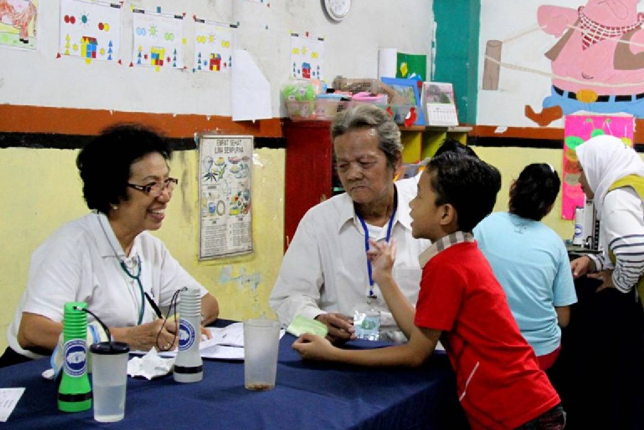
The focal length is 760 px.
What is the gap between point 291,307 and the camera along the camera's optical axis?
2607mm

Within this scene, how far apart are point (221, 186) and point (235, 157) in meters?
0.18

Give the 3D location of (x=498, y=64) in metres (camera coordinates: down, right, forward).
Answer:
(-1.23, 1.44, 6.19)

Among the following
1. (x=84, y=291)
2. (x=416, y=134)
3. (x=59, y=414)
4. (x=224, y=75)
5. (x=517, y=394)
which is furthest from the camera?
(x=416, y=134)

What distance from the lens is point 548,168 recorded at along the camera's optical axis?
3.49 meters

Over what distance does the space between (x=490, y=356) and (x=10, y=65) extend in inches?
83.2

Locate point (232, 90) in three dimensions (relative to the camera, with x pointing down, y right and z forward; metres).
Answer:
(-0.67, -0.48, 4.10)

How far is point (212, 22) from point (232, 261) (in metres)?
1.29

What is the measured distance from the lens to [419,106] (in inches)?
213

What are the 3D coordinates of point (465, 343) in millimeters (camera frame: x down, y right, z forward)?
(345, 387, 2037)

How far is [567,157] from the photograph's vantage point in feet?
19.5

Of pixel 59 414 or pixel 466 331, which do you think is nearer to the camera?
pixel 59 414

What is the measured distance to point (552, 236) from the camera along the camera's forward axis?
3376 mm

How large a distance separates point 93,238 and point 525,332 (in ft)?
6.20

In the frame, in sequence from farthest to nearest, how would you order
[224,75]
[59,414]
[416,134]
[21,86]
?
1. [416,134]
2. [224,75]
3. [21,86]
4. [59,414]

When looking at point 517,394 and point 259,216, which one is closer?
point 517,394

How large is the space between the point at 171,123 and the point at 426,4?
3127 mm

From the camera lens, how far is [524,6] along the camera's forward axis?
19.9 ft

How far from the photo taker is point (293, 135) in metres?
4.52

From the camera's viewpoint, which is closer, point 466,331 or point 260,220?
point 466,331

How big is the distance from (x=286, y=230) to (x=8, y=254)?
1.93m

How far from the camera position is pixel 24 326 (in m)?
2.24

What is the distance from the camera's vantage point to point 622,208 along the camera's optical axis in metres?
3.74
